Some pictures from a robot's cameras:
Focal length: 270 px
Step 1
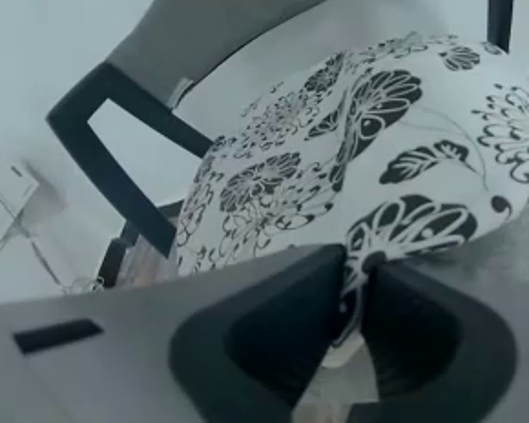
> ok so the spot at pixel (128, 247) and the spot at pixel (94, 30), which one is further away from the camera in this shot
the spot at pixel (128, 247)
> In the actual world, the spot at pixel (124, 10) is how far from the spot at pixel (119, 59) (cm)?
roughly 34.3 cm
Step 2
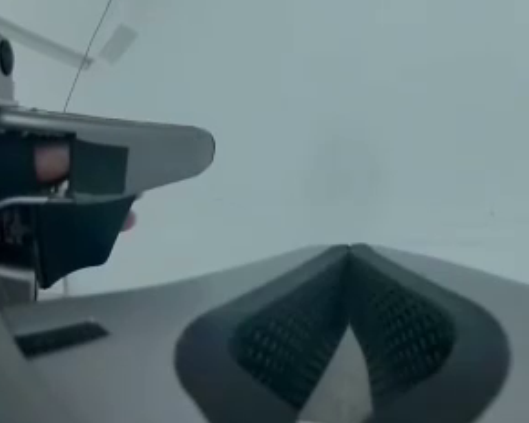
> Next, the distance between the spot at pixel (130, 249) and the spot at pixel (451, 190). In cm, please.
roughly 110.9 cm
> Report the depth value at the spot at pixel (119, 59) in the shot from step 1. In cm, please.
roughly 32.6 cm
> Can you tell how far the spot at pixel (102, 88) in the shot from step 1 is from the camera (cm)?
roughly 32.2 cm
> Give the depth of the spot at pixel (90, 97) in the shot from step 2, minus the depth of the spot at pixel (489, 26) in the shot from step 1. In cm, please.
101.4 cm
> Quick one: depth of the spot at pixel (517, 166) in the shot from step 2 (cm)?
roughly 47.1 cm
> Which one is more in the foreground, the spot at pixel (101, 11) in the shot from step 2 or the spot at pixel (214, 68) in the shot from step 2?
the spot at pixel (214, 68) in the shot from step 2
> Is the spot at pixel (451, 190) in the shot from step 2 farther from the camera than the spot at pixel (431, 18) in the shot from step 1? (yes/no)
yes
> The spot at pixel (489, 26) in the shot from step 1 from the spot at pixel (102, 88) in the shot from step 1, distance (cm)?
roughly 49.1 cm
